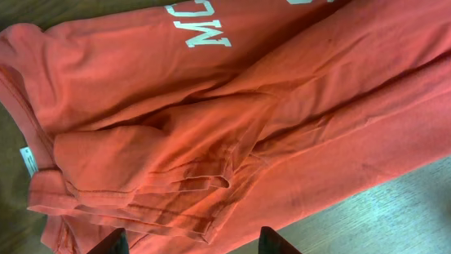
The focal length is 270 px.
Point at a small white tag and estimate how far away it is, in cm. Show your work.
Position in the image: (28, 158)
Edges: (24, 147), (34, 172)
Apparent size = √((34 - 24)² + (172 - 147)²) = 27 px
Real size ≈ 2.6 cm
Distance from the camera = focal length · real size / apparent size = 270 · 2.6 / 27 = 26.0 cm
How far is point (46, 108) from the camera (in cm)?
24.5
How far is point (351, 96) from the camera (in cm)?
26.9
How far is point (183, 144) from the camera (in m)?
0.254
